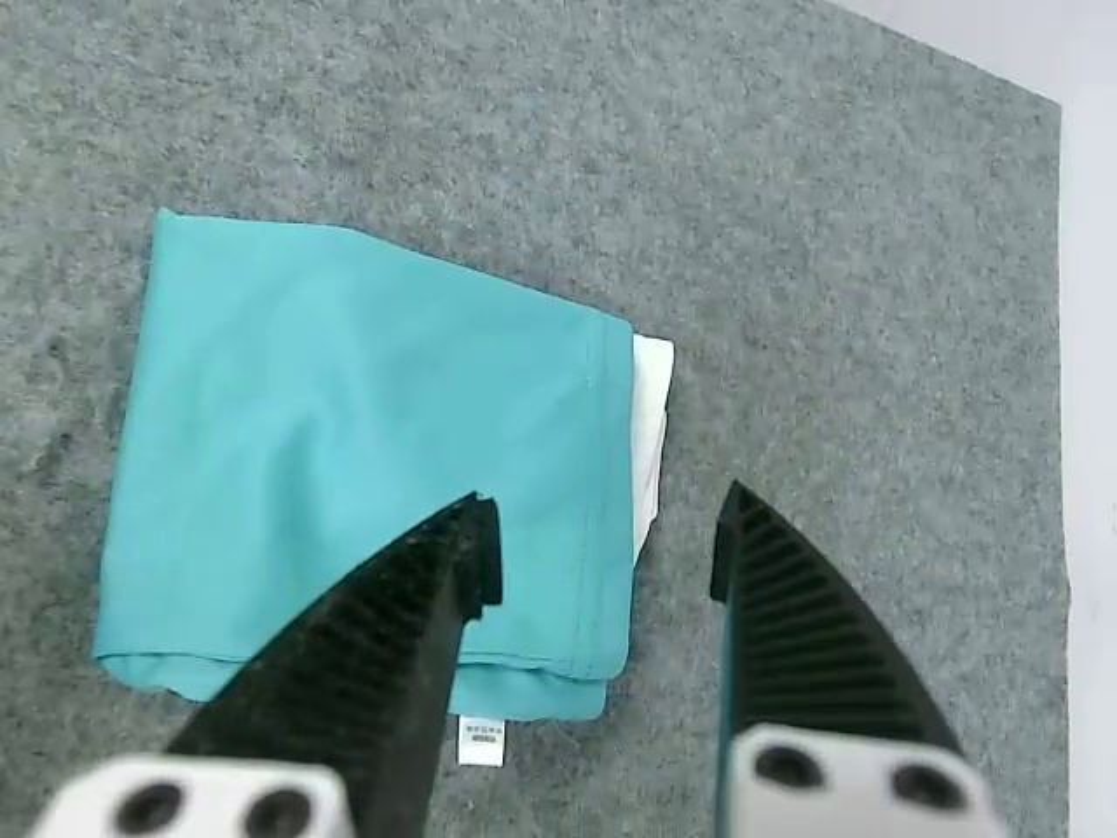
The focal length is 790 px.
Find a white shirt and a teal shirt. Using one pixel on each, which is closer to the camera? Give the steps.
White shirt: pixel (653, 418), depth ≈ 31.2 cm
Teal shirt: pixel (349, 456), depth ≈ 25.2 cm
Compare the depths: 25.2 < 31.2
Closer to the camera: teal shirt
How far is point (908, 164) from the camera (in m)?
0.425
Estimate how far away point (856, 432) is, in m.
0.391
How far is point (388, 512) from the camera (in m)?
0.253
